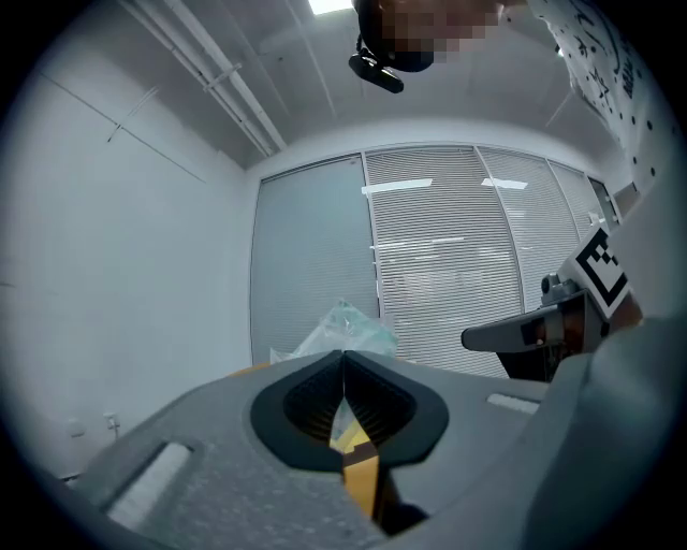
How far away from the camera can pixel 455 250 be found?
1.035 meters

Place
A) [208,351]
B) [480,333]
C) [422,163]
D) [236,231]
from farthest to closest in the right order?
[236,231], [422,163], [208,351], [480,333]

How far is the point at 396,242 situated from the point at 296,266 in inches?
30.97

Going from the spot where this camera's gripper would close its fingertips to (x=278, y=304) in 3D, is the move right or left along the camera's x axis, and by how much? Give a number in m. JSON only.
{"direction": "left", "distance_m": 0.531}

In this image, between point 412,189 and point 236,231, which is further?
point 236,231

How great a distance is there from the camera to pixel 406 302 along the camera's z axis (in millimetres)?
1054

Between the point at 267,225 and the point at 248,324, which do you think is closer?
the point at 248,324

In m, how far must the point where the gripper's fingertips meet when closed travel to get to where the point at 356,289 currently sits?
1.027

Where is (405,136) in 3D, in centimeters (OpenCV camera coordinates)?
(60.1, -133.1, 125.4)

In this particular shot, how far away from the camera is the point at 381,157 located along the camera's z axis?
1.286m

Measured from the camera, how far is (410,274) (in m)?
1.079

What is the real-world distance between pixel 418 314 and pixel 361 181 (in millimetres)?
1159

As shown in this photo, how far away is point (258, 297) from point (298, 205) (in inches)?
34.53

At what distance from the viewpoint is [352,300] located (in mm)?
1124

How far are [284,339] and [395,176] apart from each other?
1.617 metres

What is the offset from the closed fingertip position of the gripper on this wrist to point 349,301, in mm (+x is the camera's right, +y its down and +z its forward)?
(31, 149, 1015)

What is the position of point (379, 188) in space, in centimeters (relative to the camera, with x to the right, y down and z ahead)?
(29.4, -69.7, 123.4)

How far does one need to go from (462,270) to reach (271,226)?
5.281 ft

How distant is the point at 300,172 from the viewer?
143.8cm

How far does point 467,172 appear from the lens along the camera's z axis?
109.7cm

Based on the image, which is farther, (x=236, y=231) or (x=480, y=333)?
(x=236, y=231)

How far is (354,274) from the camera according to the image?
3.786ft

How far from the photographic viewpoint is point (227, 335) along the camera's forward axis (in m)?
1.179

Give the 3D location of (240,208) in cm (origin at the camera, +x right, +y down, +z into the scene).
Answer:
(-109.1, -67.7, 148.5)

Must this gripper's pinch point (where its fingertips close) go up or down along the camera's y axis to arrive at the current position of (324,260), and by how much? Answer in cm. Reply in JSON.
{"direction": "up", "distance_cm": 14.6}

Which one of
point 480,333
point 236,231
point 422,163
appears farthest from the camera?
point 236,231

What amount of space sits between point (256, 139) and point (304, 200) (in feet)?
3.222
